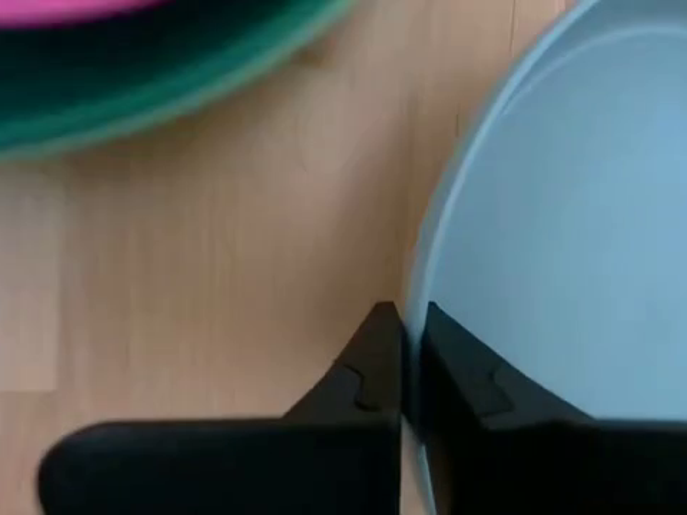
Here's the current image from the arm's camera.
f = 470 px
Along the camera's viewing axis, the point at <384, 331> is 8.9 cm out.
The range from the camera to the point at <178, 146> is 13.0 cm.
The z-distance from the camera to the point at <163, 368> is 13.4 cm.
